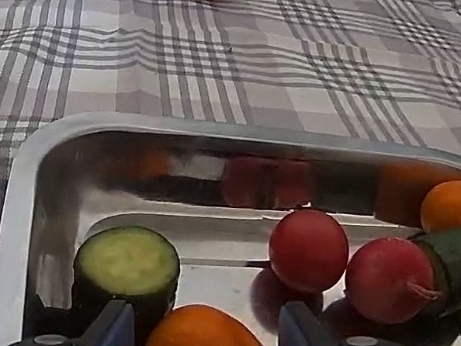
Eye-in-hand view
Suppose the image were accidentally flipped left-to-right. On which side of centre would the red fruit at (306, 242) then be, left or right?
A) right
B) left
Answer:
B)
To centre the metal tray at (86, 172) in the photo, should the camera be panned right or left?
A) right
B) left
Answer:
B)
Say someone nudges the metal tray at (86, 172) straight toward the middle of the picture. Would it slide right or left?
A) left
B) right
Answer:
B)
After turning this image 90 degrees to the left, is the red fruit at (306, 242) in the top or bottom half?
A) bottom
B) top
Answer:
B)
